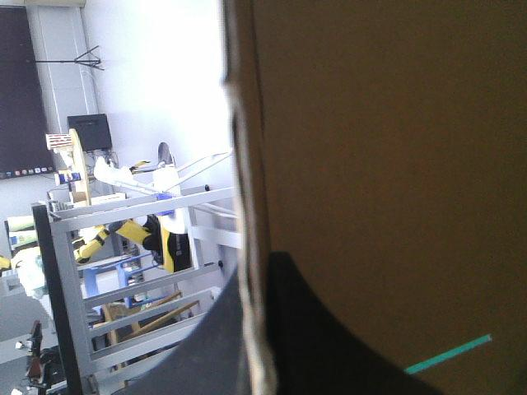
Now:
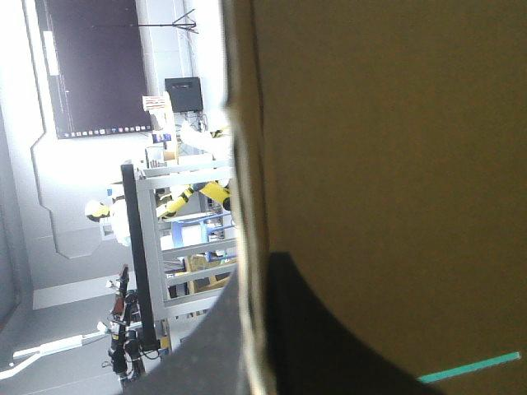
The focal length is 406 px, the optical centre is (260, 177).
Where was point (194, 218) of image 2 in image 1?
[109, 263]
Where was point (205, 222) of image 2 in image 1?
[122, 266]
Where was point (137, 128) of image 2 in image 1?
[37, 170]
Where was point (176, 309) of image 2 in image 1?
[104, 361]
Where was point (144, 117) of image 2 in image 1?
[46, 157]
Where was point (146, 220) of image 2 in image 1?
[65, 265]
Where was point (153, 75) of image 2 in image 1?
[54, 113]
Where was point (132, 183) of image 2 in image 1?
[47, 226]
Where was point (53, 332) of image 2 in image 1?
out of view
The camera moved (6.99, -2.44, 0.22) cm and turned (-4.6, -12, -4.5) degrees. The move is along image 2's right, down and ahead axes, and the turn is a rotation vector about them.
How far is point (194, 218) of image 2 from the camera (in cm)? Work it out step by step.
Same point in image 1: (109, 263)
Lens distortion: small
Without the rotation = (109, 263) rotated by (4.6, 12, 4.5) degrees = (197, 218)
Parallax in x = 197 − 194 = 3 px, too small to triangulate
Estimated depth ≈ 642.7 cm
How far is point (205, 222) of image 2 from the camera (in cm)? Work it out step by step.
Same point in image 1: (122, 266)
Lens distortion: small
Without the rotation = (122, 266) rotated by (4.6, 12, 4.5) degrees = (208, 222)
Parallax in x = 208 − 205 = 3 px, too small to triangulate
Estimated depth ≈ 634.6 cm
